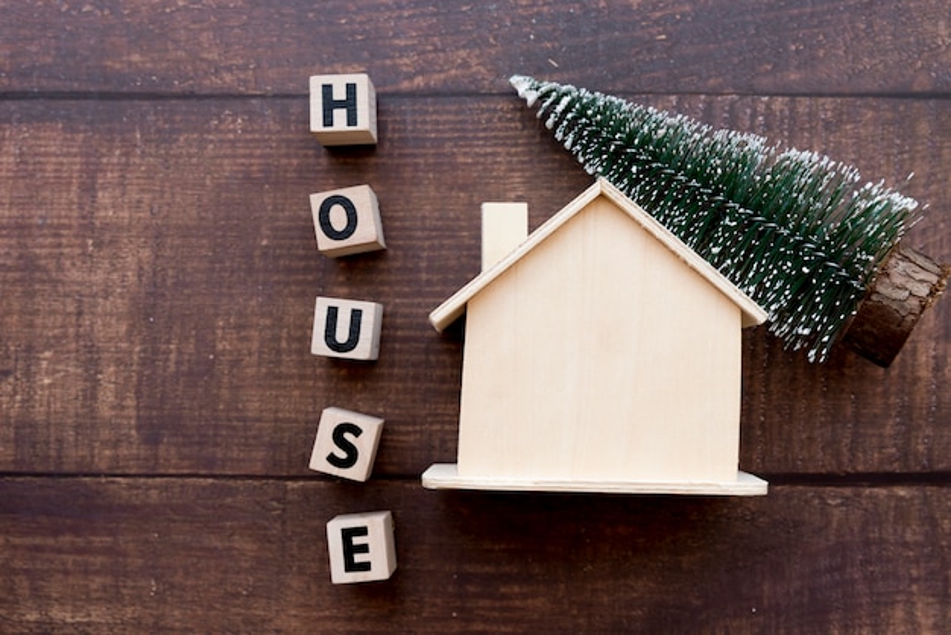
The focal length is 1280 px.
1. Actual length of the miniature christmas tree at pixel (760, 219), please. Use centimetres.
14.3 centimetres.
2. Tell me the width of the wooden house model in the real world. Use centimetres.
9.0 centimetres.
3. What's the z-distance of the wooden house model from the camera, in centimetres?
37.1 centimetres.
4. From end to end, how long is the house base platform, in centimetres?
9.9 centimetres.
